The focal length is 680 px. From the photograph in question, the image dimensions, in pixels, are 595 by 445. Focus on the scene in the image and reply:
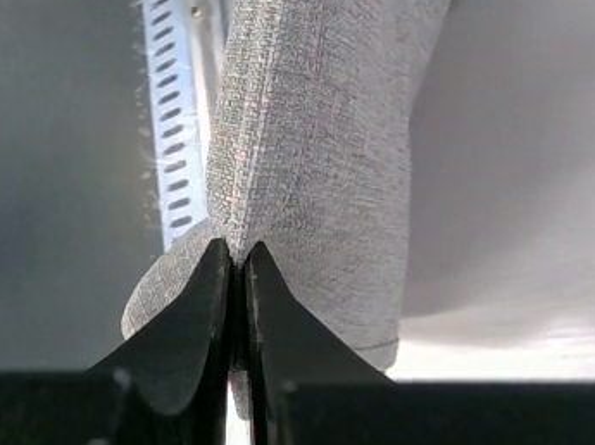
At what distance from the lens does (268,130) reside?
140 mm

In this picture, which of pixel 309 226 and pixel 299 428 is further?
pixel 309 226

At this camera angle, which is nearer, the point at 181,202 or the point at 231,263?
the point at 231,263

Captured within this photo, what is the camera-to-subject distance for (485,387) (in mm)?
35

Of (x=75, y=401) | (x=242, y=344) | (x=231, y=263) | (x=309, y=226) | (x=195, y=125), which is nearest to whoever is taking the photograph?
(x=75, y=401)

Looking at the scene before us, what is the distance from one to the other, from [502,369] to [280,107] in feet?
0.591

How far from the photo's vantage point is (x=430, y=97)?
303mm

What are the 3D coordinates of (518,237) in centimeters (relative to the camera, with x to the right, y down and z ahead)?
(8.7, 0.5, 27.6)

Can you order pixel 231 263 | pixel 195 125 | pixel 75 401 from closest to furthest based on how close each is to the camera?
pixel 75 401 < pixel 231 263 < pixel 195 125

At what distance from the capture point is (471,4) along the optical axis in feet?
0.961

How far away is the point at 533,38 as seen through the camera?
275 mm

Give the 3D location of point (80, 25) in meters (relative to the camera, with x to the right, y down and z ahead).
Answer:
(-0.156, -0.142, 0.465)

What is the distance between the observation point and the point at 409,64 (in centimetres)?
17.0

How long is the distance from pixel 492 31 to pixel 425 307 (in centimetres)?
12.1

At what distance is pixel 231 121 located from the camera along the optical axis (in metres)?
0.142

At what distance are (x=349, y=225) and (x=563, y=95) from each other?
148 millimetres

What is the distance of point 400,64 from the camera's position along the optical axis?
16.7 cm

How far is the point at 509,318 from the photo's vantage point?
27.7 cm

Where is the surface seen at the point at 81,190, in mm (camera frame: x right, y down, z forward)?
(-147, -22, 450)

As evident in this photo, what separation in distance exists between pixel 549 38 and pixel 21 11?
41.8 cm

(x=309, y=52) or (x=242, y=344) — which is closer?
(x=242, y=344)

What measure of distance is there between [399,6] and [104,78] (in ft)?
1.064

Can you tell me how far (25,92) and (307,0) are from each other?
16.70 inches
